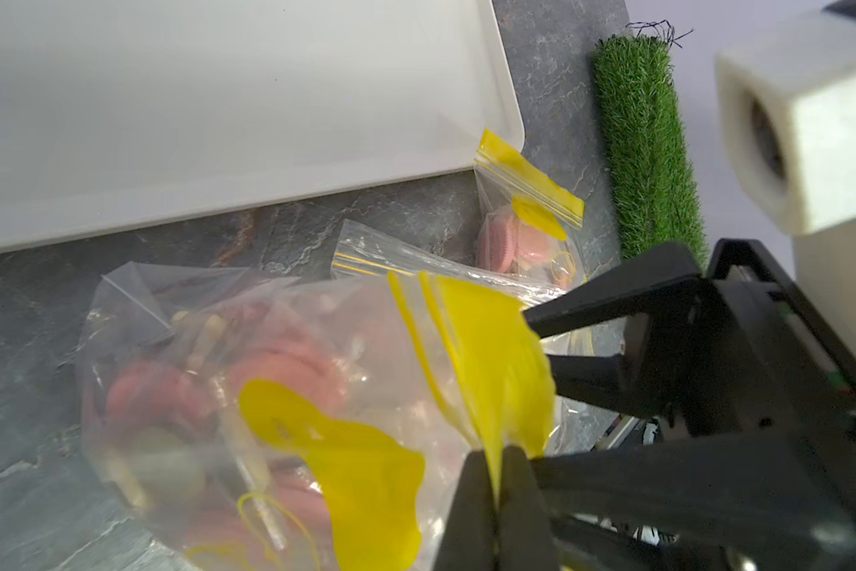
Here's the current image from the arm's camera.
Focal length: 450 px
The white tray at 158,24 lies roughly 0.261 metres from the fingertips.
Counting only the direction the gripper points, the ziploc bag at 534,215 is ahead of the jaw tips by 0.256 metres.
To grasp the ziploc bag at 534,215, the jaws have to slide right.
